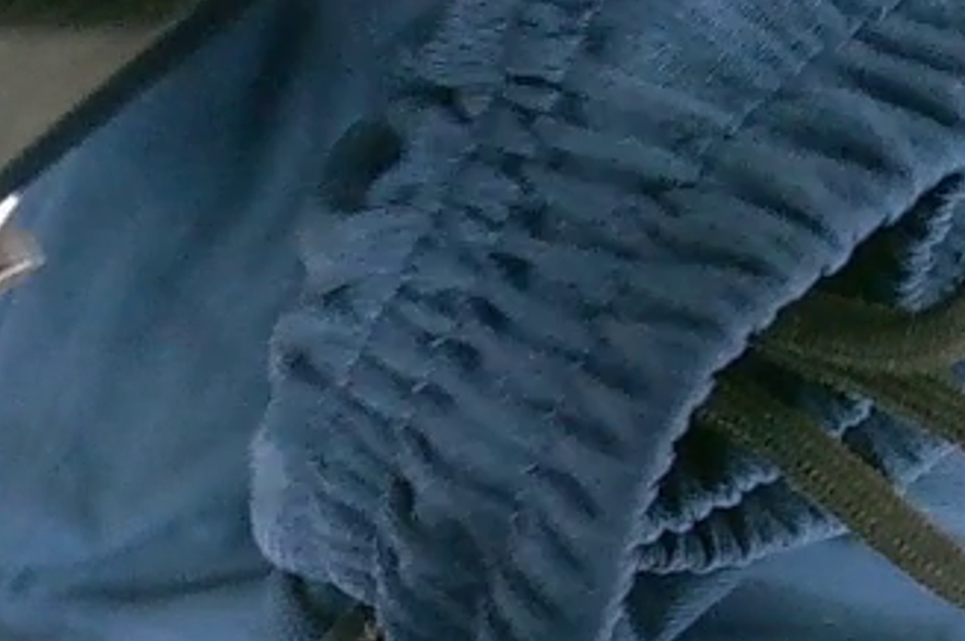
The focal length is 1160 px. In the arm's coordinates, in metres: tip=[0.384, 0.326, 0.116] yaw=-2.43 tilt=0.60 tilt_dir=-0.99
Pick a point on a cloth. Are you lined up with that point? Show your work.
Cloth: pixel (663, 45)
Spot straight below the gripper: (463, 604)
Gap right in the image ≈ 0.016 m
Gap up in the image ≈ 0.066 m
Image right, in the arm's axes = (cos(yaw), sin(yaw)) = (cos(-2.43), sin(-2.43)) = (-0.757, -0.653)
Image up, in the arm's axes = (-sin(yaw), cos(yaw)) = (0.653, -0.757)
Move = gap right · image right + gap up · image up = 0.016 · (-0.757, -0.653) + 0.066 · (0.653, -0.757) = (0.031, -0.060) m
New position = tip + move = (0.384, 0.326) + (0.031, -0.060) = (0.415, 0.266) m
Length of the move = √(0.031² + (-0.060)²) = 0.068 m
Lined up (within 0.02 m)? 0.068 ≥ 0.02, so no
